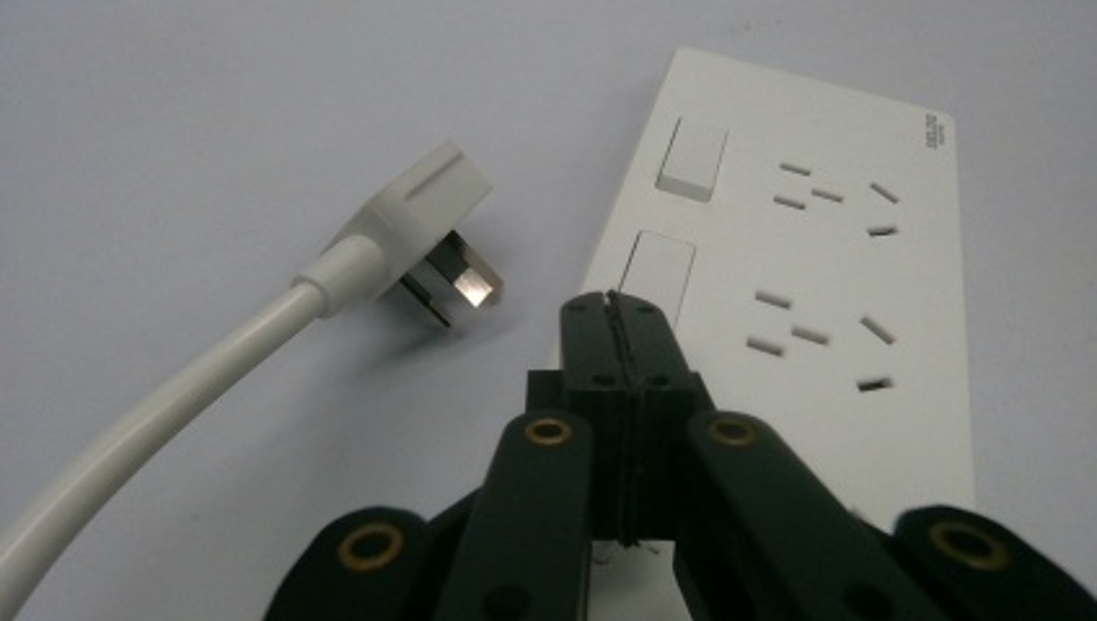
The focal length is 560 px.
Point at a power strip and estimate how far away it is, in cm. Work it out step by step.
Position in the image: (800, 260)
Endpoints: (602, 240), (965, 332)
Size in the image = sqrt((965 - 602)^2 + (332 - 240)^2) = 374 px
Actual size: about 8.4 cm
Distance = focal length * actual size / size in the image = 560 * 8.4 / 374 = 12.6 cm
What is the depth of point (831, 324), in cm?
12.4
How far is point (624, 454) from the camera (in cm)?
7.8
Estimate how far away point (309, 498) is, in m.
0.123
